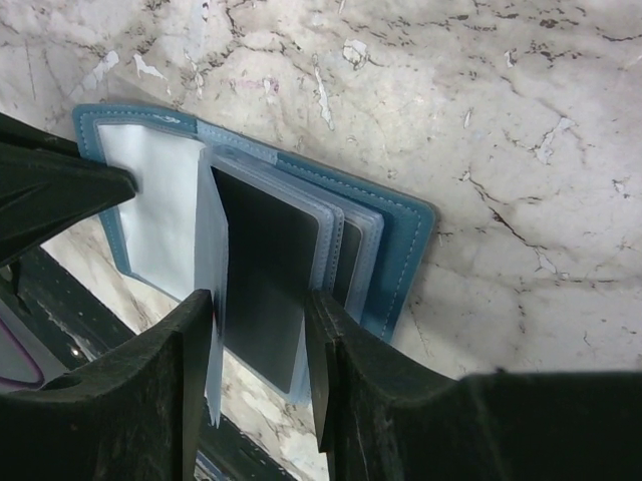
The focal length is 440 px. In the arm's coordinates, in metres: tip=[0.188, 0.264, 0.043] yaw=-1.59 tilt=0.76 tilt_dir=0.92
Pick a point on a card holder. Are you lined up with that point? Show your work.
Card holder: pixel (374, 222)
Where the gripper would land if it went straight down: (275, 285)
Gap right in the image ≈ 0.030 m
Gap up in the image ≈ 0.030 m
Image right, in the arm's axes = (cos(yaw), sin(yaw)) = (cos(-1.59), sin(-1.59)) = (-0.019, -1.000)
Image up, in the arm's axes = (-sin(yaw), cos(yaw)) = (1.000, -0.019)
Move = gap right · image right + gap up · image up = 0.030 · (-0.019, -1.000) + 0.030 · (1.000, -0.019) = (0.029, -0.031) m
New position = tip + move = (0.188, 0.264) + (0.029, -0.031) = (0.217, 0.233) m
Length of the move = √(0.029² + (-0.031)²) = 0.042 m
Lined up (within 0.02 m)? 0.042 ≥ 0.02, so no
